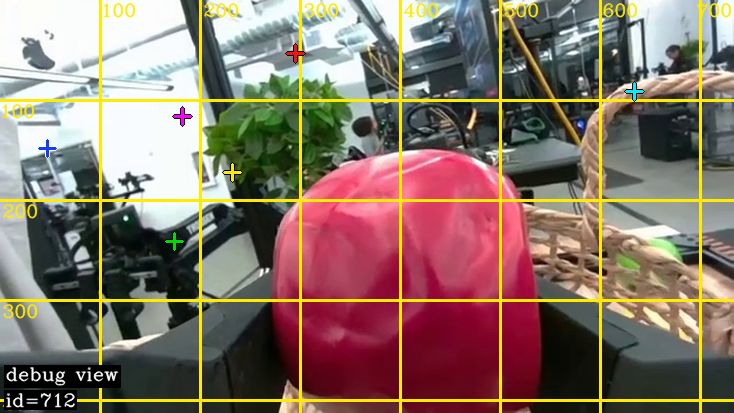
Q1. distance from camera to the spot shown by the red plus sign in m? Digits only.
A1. 5.04

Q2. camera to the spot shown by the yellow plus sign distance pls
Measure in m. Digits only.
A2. 0.59

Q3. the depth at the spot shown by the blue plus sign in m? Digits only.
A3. 4.61

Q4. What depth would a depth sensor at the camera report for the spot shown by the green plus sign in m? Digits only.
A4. 0.78

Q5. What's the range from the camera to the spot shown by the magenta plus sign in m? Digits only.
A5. 5.11

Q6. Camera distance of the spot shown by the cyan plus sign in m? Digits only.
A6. 0.22

